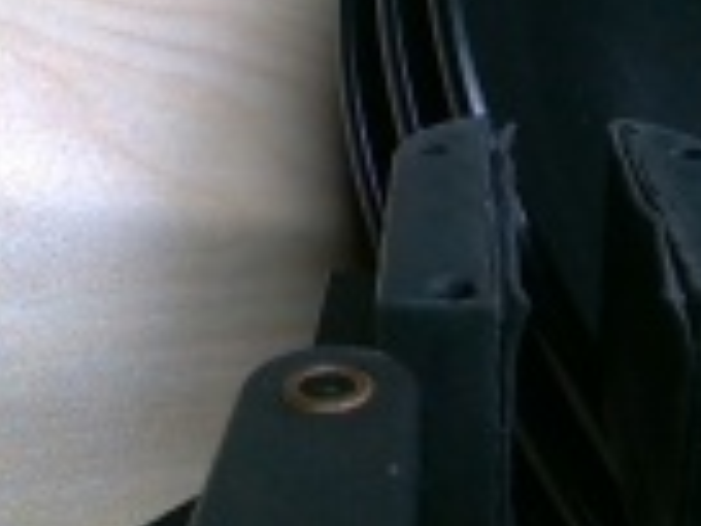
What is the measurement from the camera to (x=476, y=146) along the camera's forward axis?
0.318 ft

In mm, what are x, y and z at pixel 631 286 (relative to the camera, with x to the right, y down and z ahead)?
(23, 2, 89)

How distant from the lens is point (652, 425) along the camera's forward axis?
0.273 feet

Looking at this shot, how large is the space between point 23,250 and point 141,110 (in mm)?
27

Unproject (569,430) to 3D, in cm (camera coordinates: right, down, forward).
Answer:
(1.9, 1.5, 9.8)

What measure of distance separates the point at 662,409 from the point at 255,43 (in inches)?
4.15

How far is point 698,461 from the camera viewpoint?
7.8cm

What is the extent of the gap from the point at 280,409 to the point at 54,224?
8.2 centimetres

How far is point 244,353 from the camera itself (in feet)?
0.486

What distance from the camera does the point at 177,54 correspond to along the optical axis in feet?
0.532

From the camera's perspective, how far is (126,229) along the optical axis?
14.7cm

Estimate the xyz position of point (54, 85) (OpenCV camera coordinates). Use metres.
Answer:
(-0.039, -0.024, 0.151)

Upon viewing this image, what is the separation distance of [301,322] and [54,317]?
33mm

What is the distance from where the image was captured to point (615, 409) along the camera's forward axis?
0.305 feet

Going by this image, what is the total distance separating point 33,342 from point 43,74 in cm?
3.7

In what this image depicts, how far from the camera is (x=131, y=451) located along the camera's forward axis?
0.136 m

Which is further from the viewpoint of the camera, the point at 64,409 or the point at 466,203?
the point at 64,409

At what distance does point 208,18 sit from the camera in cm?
16.7

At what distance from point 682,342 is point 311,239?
0.088 metres
